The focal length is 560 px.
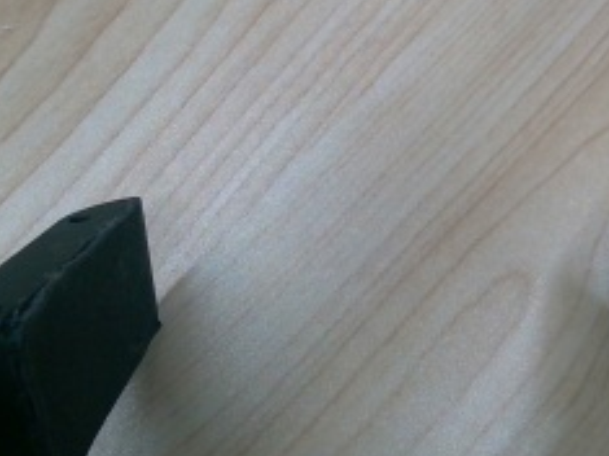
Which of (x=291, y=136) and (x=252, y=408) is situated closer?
(x=252, y=408)

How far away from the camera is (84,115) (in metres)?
0.12

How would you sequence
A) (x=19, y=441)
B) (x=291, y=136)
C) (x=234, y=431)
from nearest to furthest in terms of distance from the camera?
(x=19, y=441), (x=234, y=431), (x=291, y=136)

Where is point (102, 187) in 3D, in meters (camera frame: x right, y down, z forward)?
(-0.039, -0.008, 0.114)

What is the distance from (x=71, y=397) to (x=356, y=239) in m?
0.06

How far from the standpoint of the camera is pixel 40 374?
6.4cm

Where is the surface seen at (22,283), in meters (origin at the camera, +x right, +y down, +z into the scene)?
(-0.032, 0.007, 0.067)

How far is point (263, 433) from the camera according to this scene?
0.09 m

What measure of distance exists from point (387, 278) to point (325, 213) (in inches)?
0.70

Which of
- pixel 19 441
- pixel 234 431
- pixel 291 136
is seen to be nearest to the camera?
pixel 19 441

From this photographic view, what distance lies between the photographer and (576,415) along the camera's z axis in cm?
9.2

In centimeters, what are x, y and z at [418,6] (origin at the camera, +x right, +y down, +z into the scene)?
(2.7, -5.1, 12.9)

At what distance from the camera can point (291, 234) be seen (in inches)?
4.26

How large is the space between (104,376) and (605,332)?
0.08m

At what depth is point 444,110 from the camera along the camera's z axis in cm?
11.8

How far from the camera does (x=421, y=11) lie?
129 millimetres

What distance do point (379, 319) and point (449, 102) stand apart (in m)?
0.05

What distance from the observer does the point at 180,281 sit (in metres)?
0.11

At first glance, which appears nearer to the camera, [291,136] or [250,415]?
[250,415]

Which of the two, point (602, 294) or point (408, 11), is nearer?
point (602, 294)

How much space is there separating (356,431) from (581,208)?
6.2cm

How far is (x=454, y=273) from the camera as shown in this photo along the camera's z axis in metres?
0.10
